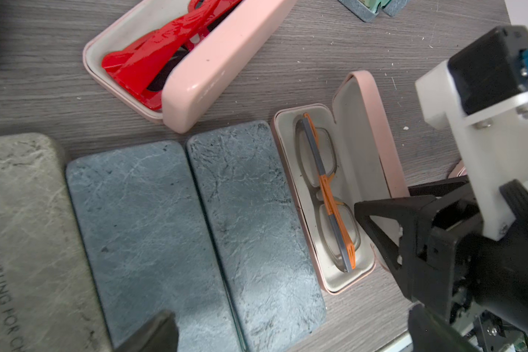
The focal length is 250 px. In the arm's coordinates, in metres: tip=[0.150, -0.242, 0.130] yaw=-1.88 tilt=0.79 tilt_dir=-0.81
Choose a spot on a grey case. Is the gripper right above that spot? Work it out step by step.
Grey case: pixel (235, 161)
Spot straight below the gripper: (236, 288)
Gap right in the picture ≈ -0.004 m
Gap up in the picture ≈ 0.083 m
Picture right, in the arm's axes = (cos(yaw), sin(yaw)) = (cos(-1.88), sin(-1.88)) = (-0.304, -0.953)
Picture up, in the arm's axes = (-sin(yaw), cos(yaw)) = (0.953, -0.304)
Move = gap right × picture right + gap up × picture up = -0.004 × (-0.304, -0.953) + 0.083 × (0.953, -0.304) = (0.080, -0.021) m
Goal = tip + move = (0.150, -0.242) + (0.080, -0.021) = (0.230, -0.263) m
Distance to move = √(0.080² + (-0.021)²) = 0.083 m
Lined up (within 0.02 m)? 0.083 ≥ 0.02, so no
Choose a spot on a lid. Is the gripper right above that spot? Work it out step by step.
Lid: pixel (198, 80)
Spot straight below the gripper: (236, 288)
Gap right in the picture ≈ -0.037 m
Gap up in the picture ≈ 0.109 m
Picture right, in the arm's axes = (cos(yaw), sin(yaw)) = (cos(-1.88), sin(-1.88)) = (-0.304, -0.953)
Picture up, in the arm's axes = (-sin(yaw), cos(yaw)) = (0.953, -0.304)
Move = gap right × picture right + gap up × picture up = -0.037 × (-0.304, -0.953) + 0.109 × (0.953, -0.304) = (0.115, 0.002) m
Goal = tip + move = (0.150, -0.242) + (0.115, 0.002) = (0.265, -0.240) m
Distance to move = √(0.115² + 0.002²) = 0.115 m
Lined up (within 0.02 m)? 0.115 ≥ 0.02, so no
